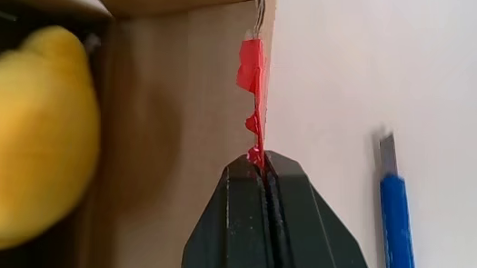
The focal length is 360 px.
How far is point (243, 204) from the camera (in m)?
0.068
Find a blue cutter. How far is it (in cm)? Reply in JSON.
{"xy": [402, 258], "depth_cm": 20.2}
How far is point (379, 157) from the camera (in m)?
0.215
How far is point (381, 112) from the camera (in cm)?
21.8
